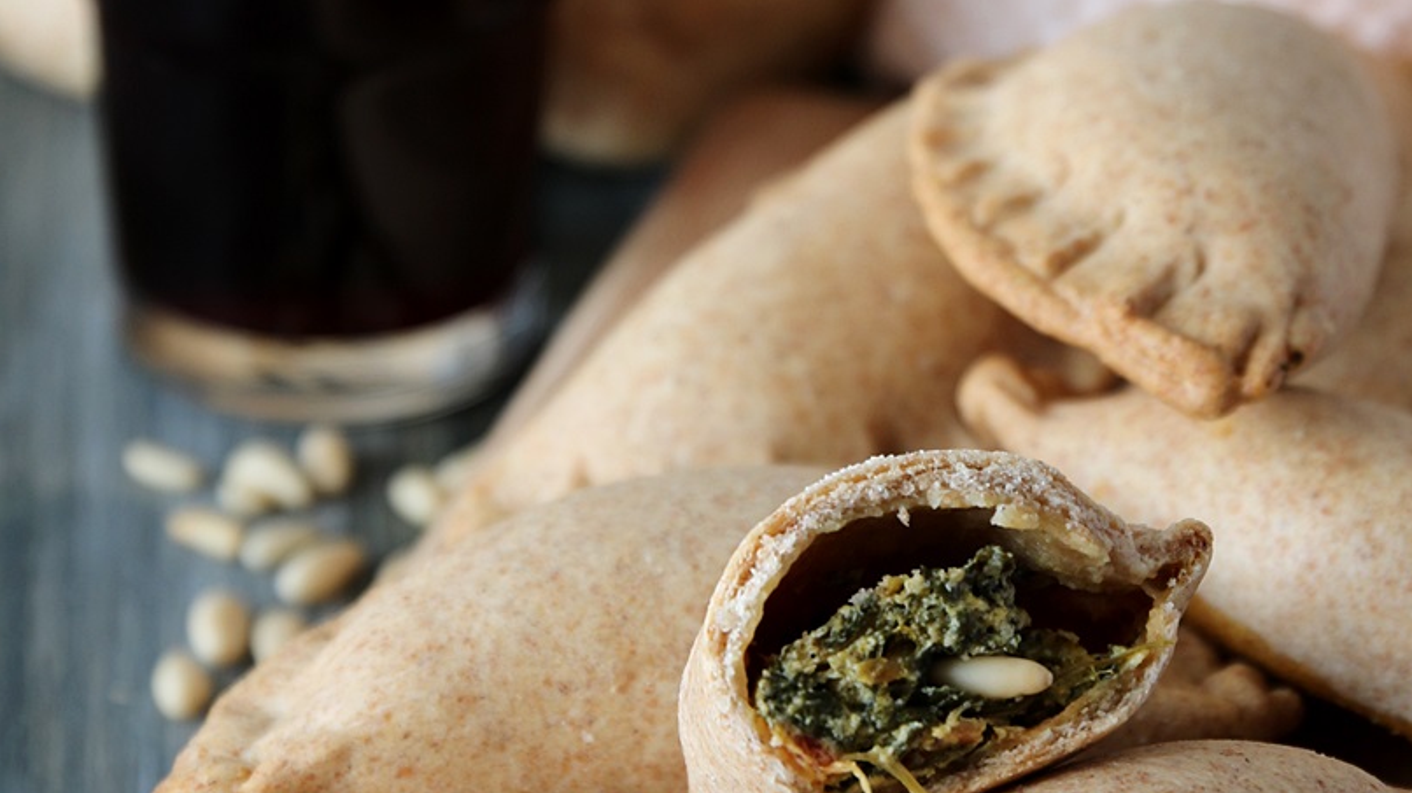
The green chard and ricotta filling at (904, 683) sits 17in from the camera.
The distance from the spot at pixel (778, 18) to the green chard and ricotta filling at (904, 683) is 8in.
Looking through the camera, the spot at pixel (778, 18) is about 24in away.
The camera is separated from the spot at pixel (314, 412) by 22in.
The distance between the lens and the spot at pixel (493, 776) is 18in.
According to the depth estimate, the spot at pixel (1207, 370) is 18in from the camera.
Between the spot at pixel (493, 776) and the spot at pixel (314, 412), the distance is 5in.
